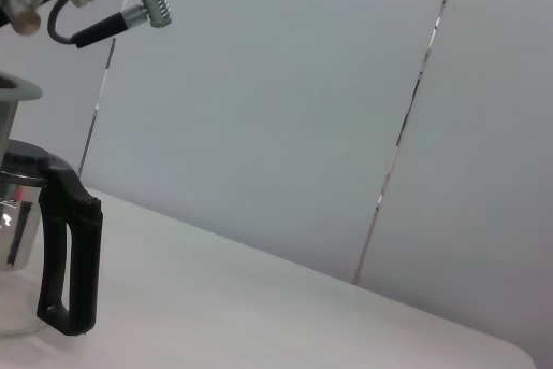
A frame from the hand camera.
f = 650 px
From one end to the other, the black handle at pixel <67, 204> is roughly 4 inches.
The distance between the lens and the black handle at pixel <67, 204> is 17 inches.
